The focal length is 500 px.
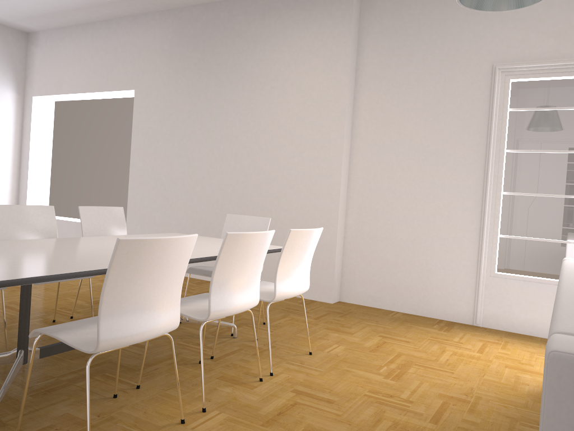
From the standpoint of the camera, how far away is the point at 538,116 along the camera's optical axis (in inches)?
182

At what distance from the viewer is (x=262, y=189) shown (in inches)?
230

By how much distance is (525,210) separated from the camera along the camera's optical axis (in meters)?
4.66

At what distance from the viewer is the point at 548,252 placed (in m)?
4.56

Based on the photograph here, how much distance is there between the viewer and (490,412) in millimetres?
2785

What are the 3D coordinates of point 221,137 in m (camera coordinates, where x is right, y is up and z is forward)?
(-0.81, 0.83, 6.16)

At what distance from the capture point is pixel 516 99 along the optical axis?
472 centimetres

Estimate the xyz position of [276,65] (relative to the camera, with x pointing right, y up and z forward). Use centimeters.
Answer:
(-13, 162, 578)

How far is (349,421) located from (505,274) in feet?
9.24

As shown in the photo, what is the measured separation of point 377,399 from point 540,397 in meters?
1.07

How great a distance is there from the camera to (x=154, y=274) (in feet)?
7.03

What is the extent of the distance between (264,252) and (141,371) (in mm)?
949

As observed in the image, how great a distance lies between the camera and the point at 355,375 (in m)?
3.23

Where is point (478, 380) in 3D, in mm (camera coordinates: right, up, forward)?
(1271, -1161, 3299)

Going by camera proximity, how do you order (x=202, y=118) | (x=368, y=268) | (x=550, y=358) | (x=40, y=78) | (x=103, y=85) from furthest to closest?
(x=40, y=78)
(x=103, y=85)
(x=202, y=118)
(x=368, y=268)
(x=550, y=358)

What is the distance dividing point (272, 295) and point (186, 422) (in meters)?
1.10

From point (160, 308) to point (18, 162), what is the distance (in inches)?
283

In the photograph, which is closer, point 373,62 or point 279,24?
point 373,62

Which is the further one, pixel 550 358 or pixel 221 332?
pixel 221 332

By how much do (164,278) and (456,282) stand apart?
3526 millimetres

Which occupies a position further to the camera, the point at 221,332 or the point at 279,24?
the point at 279,24

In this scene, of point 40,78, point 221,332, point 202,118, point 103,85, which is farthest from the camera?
point 40,78

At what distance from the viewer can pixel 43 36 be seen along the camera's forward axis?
7967 mm
